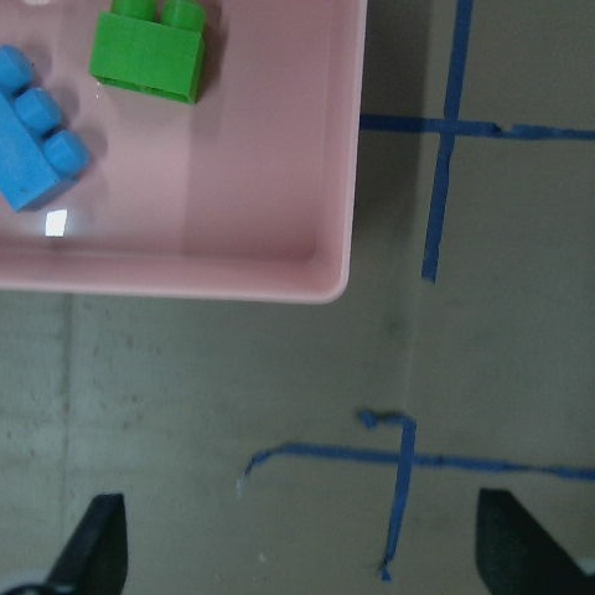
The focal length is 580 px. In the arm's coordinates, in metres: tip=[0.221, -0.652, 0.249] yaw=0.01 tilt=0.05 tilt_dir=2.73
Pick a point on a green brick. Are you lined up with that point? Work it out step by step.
Green brick: pixel (149, 56)
Going straight down, the gripper lands at: (289, 346)
Error right in the image ≈ -0.082 m
Error up in the image ≈ 0.189 m
Image right, in the arm's axes = (cos(yaw), sin(yaw)) = (cos(0.01), sin(0.01)) = (1.000, 0.010)
Image up, in the arm's axes = (-sin(yaw), cos(yaw)) = (-0.010, 1.000)
Move = error right × image right + error up × image up = -0.082 × (1.000, 0.010) + 0.189 × (-0.010, 1.000) = (-0.084, 0.188) m
Target = tip + move = (0.221, -0.652) + (-0.084, 0.188) = (0.137, -0.464) m
Length of the move = √((-0.084)² + 0.188²) = 0.206 m
Lined up (within 0.02 m)? 0.206 ≥ 0.02, so no
